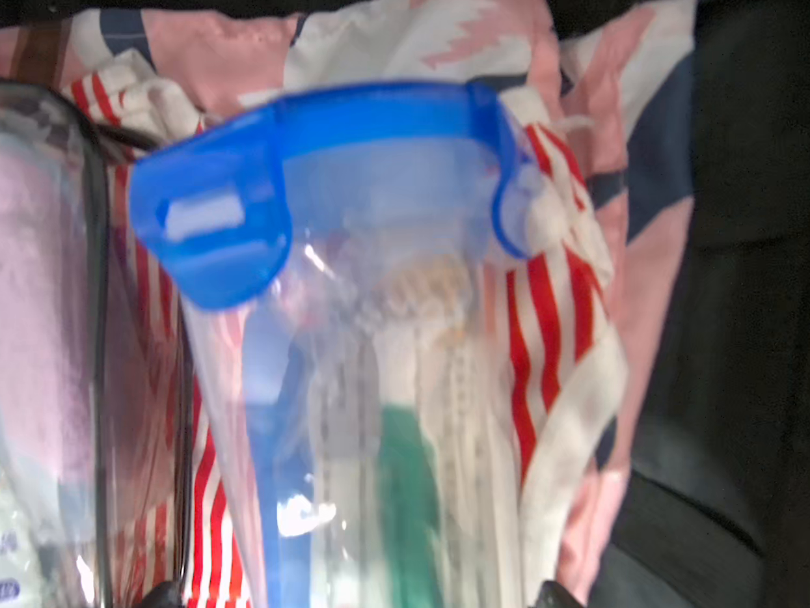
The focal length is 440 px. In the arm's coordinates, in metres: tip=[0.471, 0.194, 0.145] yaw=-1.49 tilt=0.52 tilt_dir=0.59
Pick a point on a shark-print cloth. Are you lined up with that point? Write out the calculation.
Shark-print cloth: at (459, 24)
Spot straight below the gripper: (367, 556)
Offset right in the picture ≈ 0.024 m
Offset up in the picture ≈ 0.135 m
Picture right, in the arm's axes = (cos(yaw), sin(yaw)) = (cos(-1.49), sin(-1.49)) = (0.081, -0.997)
Picture up, in the arm's axes = (-sin(yaw), cos(yaw)) = (0.997, 0.081)
Move = offset right × picture right + offset up × picture up = 0.024 × (0.081, -0.997) + 0.135 × (0.997, 0.081) = (0.137, -0.013) m
New position = tip + move = (0.471, 0.194) + (0.137, -0.013) = (0.608, 0.181) m
Length of the move = √(0.137² + (-0.013)²) = 0.138 m
Lined up (within 0.02 m)? 0.138 ≥ 0.02, so no
